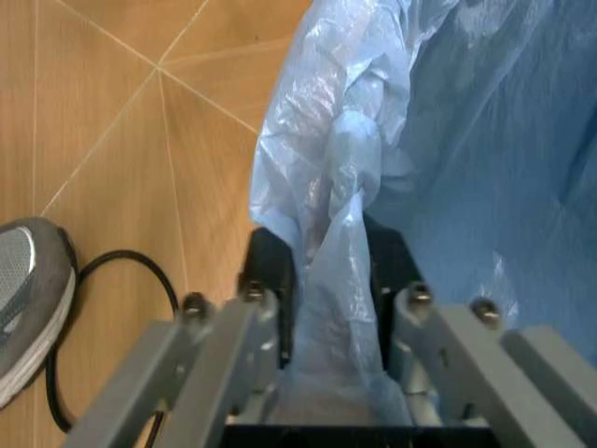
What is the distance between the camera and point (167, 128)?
360mm

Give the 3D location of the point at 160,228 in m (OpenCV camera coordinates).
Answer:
(-0.147, 0.002, 0.324)

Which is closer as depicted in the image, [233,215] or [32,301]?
[32,301]

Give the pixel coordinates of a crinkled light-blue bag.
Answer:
(485, 139)

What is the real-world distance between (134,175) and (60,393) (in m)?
0.17

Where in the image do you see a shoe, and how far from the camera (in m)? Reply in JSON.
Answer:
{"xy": [28, 289], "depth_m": 0.238}

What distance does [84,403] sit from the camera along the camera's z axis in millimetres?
270

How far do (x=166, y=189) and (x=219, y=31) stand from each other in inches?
7.48

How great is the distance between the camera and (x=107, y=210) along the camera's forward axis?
0.32 m

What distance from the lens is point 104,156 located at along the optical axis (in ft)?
1.12

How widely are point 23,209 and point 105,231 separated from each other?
8.8cm

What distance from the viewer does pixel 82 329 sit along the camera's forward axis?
0.29 m

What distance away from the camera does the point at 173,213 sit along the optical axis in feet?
1.08

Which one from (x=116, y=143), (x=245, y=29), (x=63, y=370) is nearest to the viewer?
(x=63, y=370)

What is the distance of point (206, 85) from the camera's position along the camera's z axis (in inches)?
15.08

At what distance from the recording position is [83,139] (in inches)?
13.61

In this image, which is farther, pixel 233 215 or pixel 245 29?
pixel 245 29

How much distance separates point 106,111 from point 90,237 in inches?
4.80

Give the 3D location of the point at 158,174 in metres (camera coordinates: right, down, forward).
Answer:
(-0.159, -0.044, 0.341)
